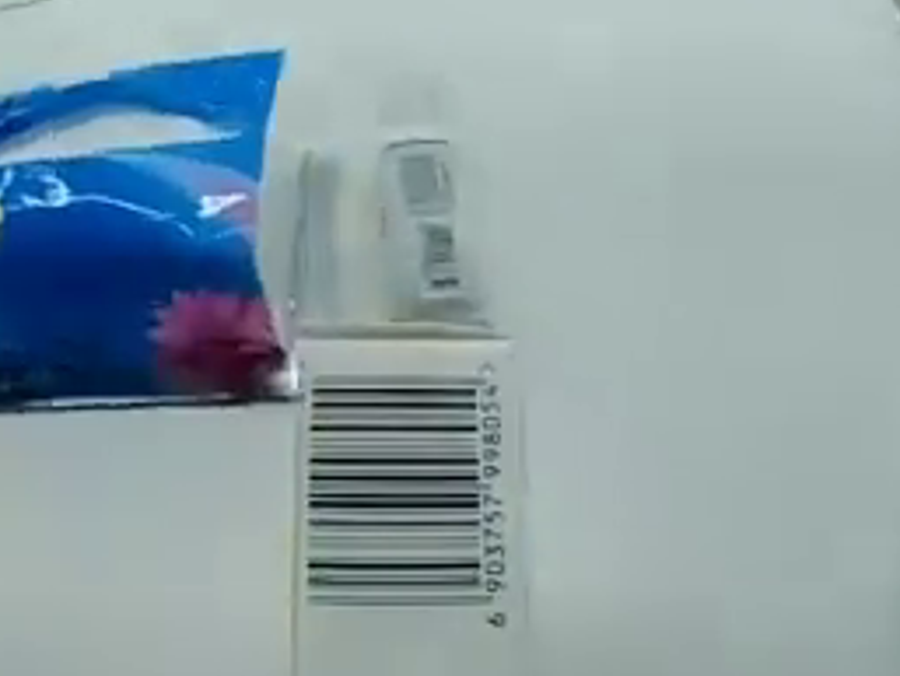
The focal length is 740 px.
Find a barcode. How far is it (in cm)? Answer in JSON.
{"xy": [390, 520], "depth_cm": 8.1}
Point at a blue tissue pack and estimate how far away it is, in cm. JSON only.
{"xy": [89, 274], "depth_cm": 19.5}
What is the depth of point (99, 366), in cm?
22.4
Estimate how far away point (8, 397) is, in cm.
23.0
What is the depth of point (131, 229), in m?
0.190
